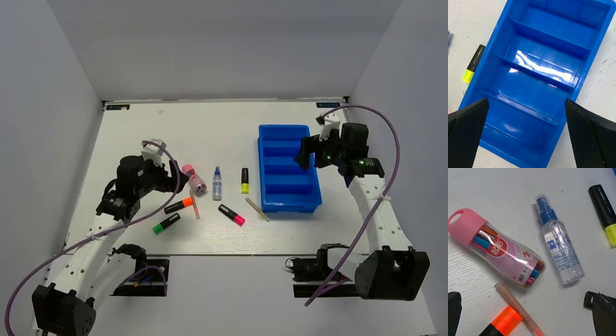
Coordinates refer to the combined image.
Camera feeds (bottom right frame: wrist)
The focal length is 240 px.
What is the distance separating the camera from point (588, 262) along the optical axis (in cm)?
37.1

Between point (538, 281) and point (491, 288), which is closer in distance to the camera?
point (491, 288)

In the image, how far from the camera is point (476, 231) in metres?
0.291

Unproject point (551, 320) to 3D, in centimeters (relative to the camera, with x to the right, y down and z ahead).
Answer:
(2.7, 9.5, 32.8)

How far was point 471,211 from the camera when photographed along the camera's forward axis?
0.307m

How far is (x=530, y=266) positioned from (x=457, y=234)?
0.318ft

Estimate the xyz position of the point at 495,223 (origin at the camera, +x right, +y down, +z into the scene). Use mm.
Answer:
(-51, -40, 345)

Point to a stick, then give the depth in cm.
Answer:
[527,318], 31.0 cm

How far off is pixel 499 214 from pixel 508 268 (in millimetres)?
96

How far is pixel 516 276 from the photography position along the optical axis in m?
0.293

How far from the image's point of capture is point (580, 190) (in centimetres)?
40.4

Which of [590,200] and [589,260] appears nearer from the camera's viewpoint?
[589,260]

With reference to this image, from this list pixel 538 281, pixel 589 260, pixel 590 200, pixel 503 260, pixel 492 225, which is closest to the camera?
pixel 503 260

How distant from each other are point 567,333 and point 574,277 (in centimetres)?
7.9

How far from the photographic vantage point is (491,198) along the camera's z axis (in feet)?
1.163

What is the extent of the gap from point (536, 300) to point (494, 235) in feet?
0.349

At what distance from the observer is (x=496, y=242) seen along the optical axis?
0.965 ft

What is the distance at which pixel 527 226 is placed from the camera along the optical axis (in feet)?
1.175
